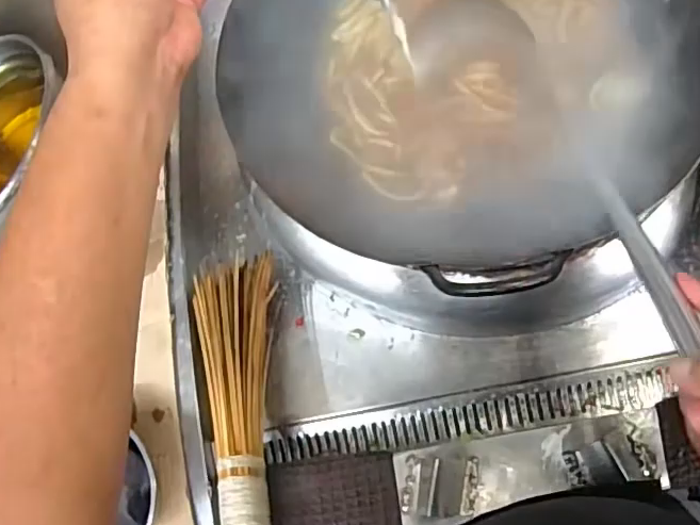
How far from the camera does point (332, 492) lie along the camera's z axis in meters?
0.598

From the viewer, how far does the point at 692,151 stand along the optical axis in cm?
44.9

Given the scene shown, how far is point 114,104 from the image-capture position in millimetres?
277

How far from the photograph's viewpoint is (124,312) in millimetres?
288

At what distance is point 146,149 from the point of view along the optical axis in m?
0.294

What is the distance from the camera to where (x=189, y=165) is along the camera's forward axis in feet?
2.547

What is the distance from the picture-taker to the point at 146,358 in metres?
0.683

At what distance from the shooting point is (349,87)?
2.026 feet

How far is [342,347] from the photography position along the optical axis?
69.2 cm
